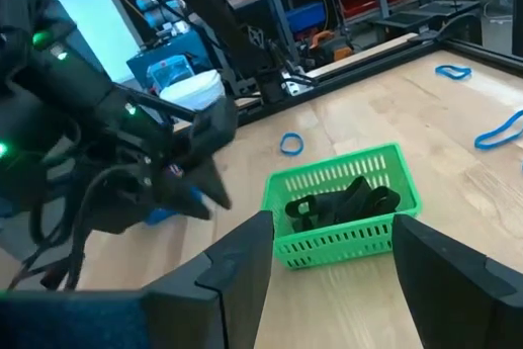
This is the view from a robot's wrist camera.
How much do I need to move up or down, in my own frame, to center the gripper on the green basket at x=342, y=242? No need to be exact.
110 mm down
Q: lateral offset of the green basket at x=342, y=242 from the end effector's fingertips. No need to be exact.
22 mm to the right
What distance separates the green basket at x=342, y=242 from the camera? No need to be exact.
297 mm
